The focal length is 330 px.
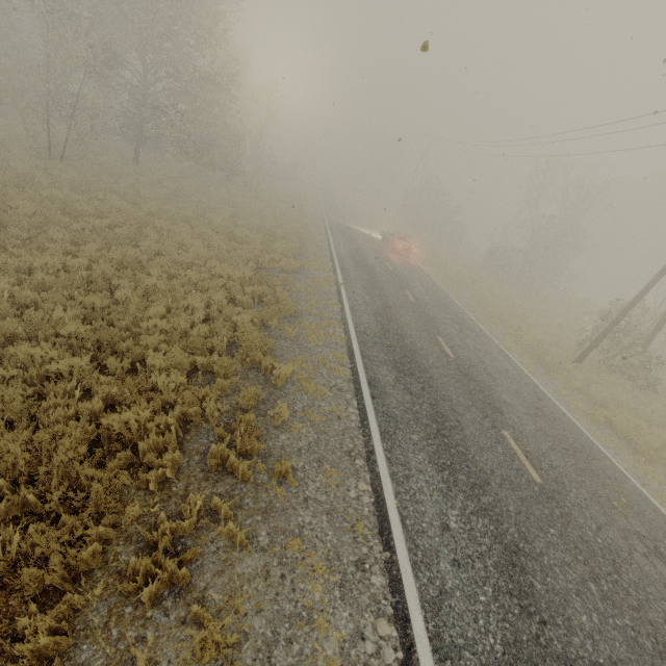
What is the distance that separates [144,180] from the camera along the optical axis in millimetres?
20359

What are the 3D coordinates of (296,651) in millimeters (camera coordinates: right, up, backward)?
(-407, -3513, -3668)

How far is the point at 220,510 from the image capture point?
4.67 m

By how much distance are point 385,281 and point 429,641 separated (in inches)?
591

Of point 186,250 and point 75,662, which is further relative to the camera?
point 186,250

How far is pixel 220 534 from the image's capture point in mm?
4441

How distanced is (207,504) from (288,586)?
61.0 inches

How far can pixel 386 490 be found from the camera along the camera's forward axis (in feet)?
19.0

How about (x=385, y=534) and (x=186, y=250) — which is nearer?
(x=385, y=534)

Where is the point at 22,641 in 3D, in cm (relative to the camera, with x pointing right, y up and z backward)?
(-301, -299, -322)

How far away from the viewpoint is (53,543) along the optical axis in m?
3.51

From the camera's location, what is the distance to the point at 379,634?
4043 mm

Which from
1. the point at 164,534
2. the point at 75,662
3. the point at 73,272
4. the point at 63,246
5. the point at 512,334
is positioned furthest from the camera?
the point at 512,334

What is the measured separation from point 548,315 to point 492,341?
502 inches

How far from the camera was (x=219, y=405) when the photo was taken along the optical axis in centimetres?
592

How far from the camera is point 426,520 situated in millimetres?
5457

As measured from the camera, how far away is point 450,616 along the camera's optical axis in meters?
4.30

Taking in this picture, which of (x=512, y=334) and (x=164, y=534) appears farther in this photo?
(x=512, y=334)

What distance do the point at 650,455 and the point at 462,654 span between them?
10.0m

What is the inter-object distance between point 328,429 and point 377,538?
2260 millimetres

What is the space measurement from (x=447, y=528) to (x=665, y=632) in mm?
3386

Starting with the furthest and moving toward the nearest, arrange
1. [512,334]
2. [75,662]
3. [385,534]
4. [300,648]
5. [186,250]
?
[512,334], [186,250], [385,534], [300,648], [75,662]

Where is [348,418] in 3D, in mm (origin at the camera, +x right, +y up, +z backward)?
(331, -1885, -7312)
